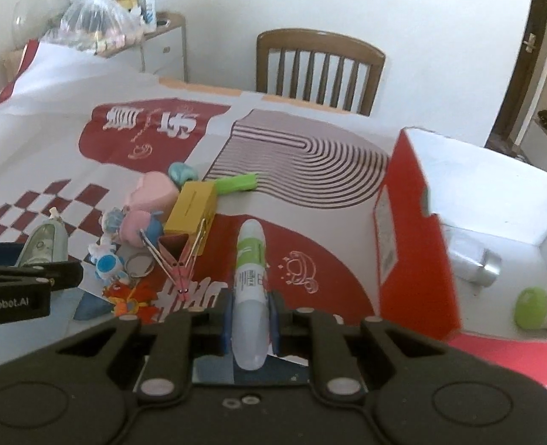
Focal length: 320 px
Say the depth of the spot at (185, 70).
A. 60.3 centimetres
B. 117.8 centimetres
B
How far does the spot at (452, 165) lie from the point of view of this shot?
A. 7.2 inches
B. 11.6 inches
B
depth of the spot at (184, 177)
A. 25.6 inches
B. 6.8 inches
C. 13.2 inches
C
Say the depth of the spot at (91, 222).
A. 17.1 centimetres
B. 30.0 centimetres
B
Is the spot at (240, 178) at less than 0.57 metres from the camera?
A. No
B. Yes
B
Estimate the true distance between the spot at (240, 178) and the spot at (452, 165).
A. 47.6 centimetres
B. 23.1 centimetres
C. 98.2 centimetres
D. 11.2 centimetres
B
